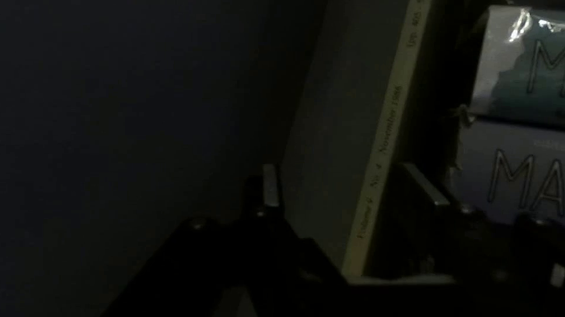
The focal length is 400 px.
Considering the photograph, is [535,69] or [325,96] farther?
[325,96]

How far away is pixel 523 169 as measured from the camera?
0.478ft

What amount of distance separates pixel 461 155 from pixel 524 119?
25mm

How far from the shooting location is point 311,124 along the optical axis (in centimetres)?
32.9

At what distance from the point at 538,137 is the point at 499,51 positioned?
0.109ft

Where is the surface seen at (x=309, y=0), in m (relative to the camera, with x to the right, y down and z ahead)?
(0.019, -0.114, 0.283)

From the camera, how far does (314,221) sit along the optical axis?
32.7 centimetres

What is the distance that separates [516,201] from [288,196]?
0.670ft

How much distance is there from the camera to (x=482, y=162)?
149 millimetres

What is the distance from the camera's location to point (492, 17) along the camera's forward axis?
148 mm

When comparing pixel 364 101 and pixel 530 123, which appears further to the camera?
pixel 364 101

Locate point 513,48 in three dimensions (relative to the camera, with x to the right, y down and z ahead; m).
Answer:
(0.081, -0.039, 0.144)

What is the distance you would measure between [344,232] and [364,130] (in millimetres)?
82

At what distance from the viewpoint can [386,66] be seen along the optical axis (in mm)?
312

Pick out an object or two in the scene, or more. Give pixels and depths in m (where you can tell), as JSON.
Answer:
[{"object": "standing books", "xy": [541, 174], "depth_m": 0.144}, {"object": "thin book", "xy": [390, 123]}]

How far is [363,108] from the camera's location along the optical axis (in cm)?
31.7

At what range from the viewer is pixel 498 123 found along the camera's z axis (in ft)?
0.49
